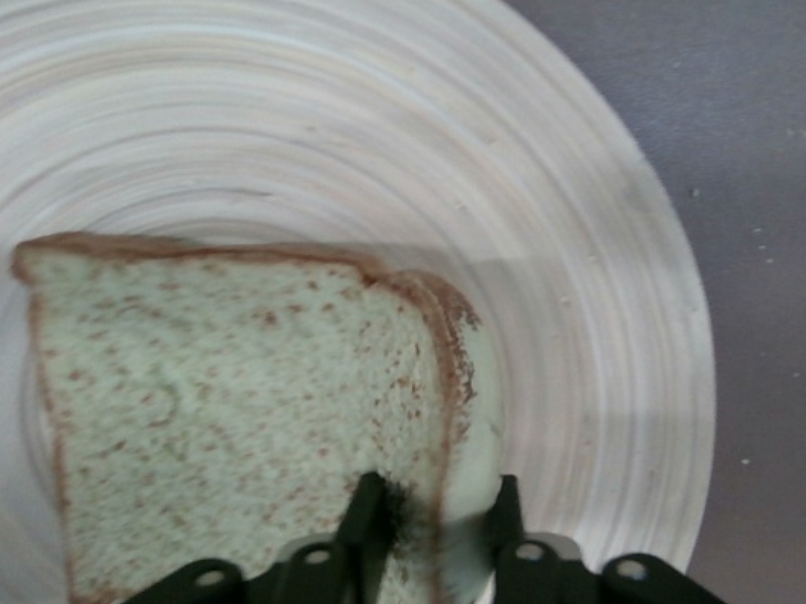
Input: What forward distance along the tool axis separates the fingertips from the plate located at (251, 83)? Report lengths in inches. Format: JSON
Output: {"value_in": 0.7}
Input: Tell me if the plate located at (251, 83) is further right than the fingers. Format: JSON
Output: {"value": false}
